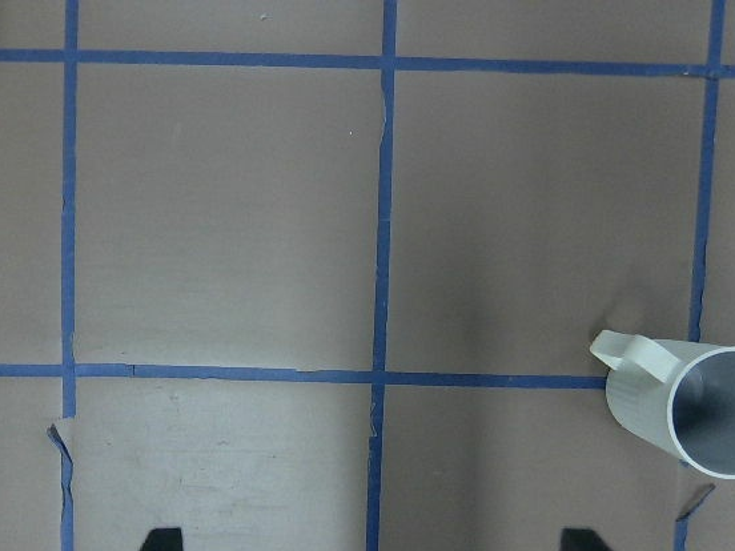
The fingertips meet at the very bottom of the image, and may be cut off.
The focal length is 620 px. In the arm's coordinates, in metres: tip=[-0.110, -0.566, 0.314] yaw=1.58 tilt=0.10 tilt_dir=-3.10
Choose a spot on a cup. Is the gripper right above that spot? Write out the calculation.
Cup: pixel (671, 391)
Going straight down, the gripper lands at: (340, 391)
Gap right in the picture ≈ 0.201 m
Gap up in the picture ≈ 0.007 m
Picture right, in the arm's axes = (cos(yaw), sin(yaw)) = (cos(1.58), sin(1.58)) = (-0.009, 1.000)
Picture up, in the arm's axes = (-sin(yaw), cos(yaw)) = (-1.000, -0.009)
Move = gap right × picture right + gap up × picture up = 0.201 × (-0.009, 1.000) + 0.007 × (-1.000, -0.009) = (-0.009, 0.201) m
New position = tip + move = (-0.110, -0.566) + (-0.009, 0.201) = (-0.119, -0.365) m
Length of the move = √((-0.009)² + 0.201²) = 0.201 m
Lined up (within 0.02 m)? 0.201 ≥ 0.02, so no
